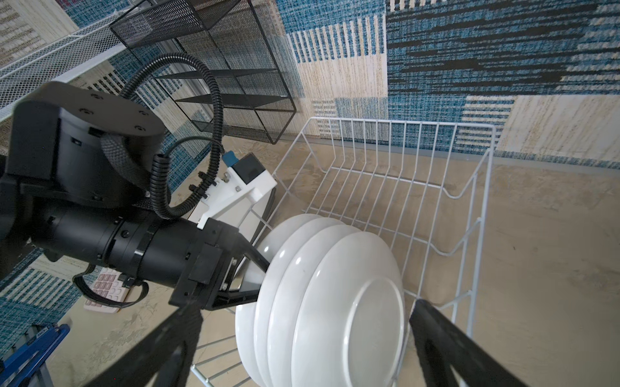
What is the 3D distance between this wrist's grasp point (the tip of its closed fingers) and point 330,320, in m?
0.104

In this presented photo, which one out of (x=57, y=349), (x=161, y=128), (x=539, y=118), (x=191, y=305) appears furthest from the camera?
(x=57, y=349)

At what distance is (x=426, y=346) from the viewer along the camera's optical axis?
0.275 feet

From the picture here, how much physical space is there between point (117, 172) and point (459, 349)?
194mm

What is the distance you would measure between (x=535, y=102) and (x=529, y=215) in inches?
6.86

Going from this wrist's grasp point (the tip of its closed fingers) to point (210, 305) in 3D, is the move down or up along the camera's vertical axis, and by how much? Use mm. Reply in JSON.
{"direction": "down", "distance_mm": 36}

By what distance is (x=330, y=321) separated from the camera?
0.182 m

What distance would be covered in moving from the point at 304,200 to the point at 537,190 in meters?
0.417

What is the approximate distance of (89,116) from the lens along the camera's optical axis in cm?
12.7

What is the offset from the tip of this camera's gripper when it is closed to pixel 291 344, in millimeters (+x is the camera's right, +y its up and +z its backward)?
(-12, -68, -85)

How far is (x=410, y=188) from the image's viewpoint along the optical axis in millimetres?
437

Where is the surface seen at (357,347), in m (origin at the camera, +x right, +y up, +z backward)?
(0.044, -0.128, -0.190)

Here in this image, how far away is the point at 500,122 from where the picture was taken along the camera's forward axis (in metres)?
0.401

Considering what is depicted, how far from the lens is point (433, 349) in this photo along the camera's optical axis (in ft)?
0.264

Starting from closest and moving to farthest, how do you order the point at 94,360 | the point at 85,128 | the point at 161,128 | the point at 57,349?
the point at 85,128, the point at 161,128, the point at 94,360, the point at 57,349

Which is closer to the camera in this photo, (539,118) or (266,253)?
(266,253)

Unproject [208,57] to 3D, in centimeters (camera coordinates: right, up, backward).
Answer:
(-29.2, 37.0, -64.6)

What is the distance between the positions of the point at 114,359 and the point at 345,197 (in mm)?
545

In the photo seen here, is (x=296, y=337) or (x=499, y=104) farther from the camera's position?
(x=499, y=104)

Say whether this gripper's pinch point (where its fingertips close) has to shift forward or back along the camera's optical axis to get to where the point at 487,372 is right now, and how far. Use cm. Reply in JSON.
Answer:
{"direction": "back", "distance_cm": 3.6}

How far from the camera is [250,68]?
600mm

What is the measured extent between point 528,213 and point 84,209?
54.5 cm

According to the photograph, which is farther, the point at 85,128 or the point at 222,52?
the point at 222,52

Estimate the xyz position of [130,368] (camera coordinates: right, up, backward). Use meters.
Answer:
(-0.049, -0.047, -0.061)

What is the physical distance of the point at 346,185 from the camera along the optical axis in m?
0.494

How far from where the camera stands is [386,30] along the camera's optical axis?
0.386 m

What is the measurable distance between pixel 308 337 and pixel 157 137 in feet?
0.604
